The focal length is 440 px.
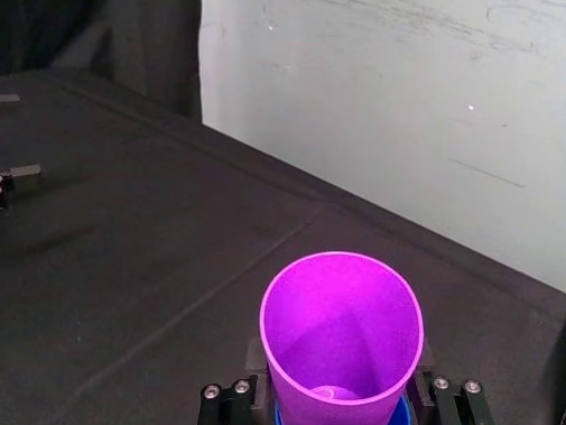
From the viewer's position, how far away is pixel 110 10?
78.9 centimetres

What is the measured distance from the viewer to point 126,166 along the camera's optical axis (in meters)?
0.526

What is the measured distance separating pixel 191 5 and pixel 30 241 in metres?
0.545

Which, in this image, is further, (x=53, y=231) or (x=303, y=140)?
(x=303, y=140)

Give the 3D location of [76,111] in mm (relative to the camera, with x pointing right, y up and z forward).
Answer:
(-290, 142, 637)

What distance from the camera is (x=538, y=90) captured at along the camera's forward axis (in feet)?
1.811

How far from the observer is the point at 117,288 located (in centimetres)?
37.1

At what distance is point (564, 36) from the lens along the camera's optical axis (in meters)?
0.510

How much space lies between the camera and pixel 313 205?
478 millimetres

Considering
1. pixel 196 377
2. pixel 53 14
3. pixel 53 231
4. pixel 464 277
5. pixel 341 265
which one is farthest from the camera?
pixel 53 14

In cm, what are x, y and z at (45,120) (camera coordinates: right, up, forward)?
(-32.0, 12.4, 61.2)

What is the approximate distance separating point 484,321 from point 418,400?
0.785ft

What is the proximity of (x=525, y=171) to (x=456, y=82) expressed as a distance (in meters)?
0.160

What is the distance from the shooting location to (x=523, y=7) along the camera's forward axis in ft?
1.729

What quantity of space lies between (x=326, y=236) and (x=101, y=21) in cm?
62.2

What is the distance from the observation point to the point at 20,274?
0.380m

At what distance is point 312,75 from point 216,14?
26.3 centimetres

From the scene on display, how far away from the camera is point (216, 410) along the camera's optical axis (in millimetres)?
147

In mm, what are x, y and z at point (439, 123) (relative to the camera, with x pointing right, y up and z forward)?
(242, 136, 665)

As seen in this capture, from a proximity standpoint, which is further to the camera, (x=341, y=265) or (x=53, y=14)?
(x=53, y=14)

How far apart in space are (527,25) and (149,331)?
0.555 metres

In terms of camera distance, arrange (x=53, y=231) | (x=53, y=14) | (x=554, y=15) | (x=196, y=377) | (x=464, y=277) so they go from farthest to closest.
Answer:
(x=53, y=14), (x=554, y=15), (x=53, y=231), (x=464, y=277), (x=196, y=377)
